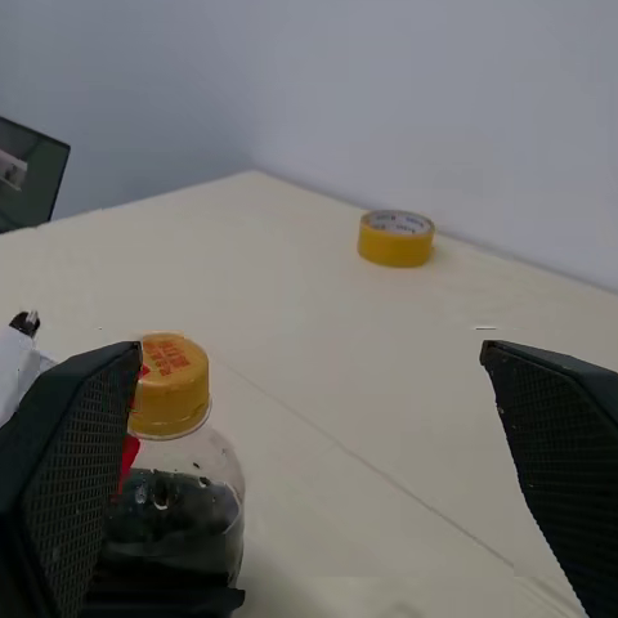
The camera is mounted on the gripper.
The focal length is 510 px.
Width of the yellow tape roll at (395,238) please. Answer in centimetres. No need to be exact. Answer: around 8 centimetres
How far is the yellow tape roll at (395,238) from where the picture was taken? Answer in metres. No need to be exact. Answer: around 0.58 metres
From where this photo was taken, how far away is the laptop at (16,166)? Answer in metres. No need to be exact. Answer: around 0.95 metres
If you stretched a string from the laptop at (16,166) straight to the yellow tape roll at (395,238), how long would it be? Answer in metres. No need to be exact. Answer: around 0.74 metres
